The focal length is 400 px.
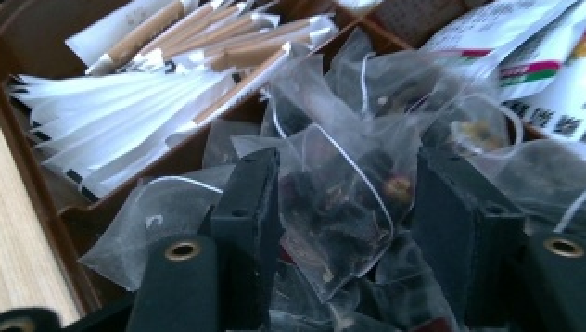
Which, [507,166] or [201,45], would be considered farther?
[201,45]

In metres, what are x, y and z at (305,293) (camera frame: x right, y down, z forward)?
(0.004, 0.036, 0.114)

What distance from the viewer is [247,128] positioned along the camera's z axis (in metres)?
0.142

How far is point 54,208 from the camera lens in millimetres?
125

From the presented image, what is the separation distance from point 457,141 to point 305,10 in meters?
0.095

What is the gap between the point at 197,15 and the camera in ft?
0.651

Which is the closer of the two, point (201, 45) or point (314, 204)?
point (314, 204)

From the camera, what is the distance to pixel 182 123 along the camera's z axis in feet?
0.470

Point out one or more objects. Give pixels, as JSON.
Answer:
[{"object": "clear mesh tea bag", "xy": [338, 197]}]

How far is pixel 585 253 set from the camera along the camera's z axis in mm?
61

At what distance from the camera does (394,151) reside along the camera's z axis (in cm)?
12.1

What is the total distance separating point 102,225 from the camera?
0.133 metres

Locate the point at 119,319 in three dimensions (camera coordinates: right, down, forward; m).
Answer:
(-0.027, 0.024, 0.065)

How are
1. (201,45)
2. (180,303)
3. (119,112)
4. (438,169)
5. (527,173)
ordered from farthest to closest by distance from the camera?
(201,45), (119,112), (527,173), (438,169), (180,303)

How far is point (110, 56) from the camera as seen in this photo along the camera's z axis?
0.633 feet

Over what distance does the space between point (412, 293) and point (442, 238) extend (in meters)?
0.030

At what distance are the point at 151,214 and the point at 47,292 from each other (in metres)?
0.092

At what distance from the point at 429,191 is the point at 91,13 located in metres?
0.194
